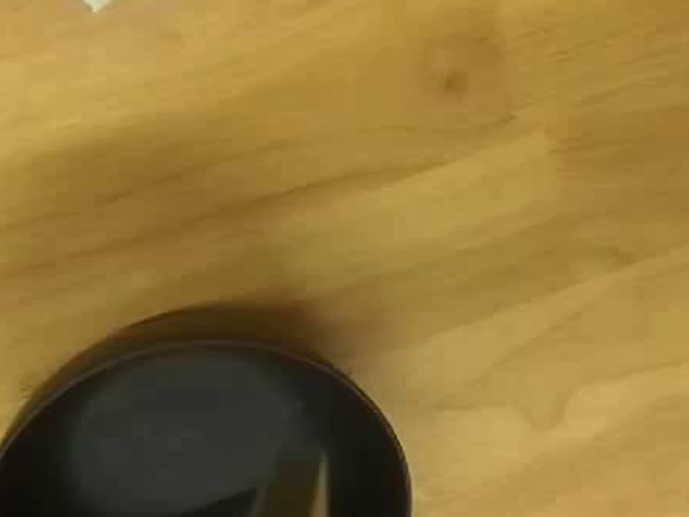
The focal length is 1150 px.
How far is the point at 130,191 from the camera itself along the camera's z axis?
0.454m

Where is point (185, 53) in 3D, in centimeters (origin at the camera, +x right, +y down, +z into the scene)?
(-5.9, -7.5, 43.9)

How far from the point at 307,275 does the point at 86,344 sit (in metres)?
0.095

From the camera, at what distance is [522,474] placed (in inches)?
21.66

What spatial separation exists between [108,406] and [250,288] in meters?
0.078

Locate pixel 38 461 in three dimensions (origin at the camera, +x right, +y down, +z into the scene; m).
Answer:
(-0.123, 0.082, 0.465)

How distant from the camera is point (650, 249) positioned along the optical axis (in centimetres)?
51.7

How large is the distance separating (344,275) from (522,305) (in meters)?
0.085

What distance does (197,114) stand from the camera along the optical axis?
0.449 meters

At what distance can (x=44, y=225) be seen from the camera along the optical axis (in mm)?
453

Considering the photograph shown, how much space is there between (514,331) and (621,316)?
0.171ft

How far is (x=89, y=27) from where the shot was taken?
1.406 feet

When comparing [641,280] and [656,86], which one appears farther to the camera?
[641,280]

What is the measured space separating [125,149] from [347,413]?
134 millimetres

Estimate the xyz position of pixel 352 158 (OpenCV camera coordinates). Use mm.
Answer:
(4, -40, 469)

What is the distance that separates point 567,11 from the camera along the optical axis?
1.524 feet

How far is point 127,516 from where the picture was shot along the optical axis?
1.655 feet

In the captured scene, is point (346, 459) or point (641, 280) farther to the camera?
point (641, 280)

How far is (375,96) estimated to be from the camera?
46.1 centimetres

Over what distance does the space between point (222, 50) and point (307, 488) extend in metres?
0.319
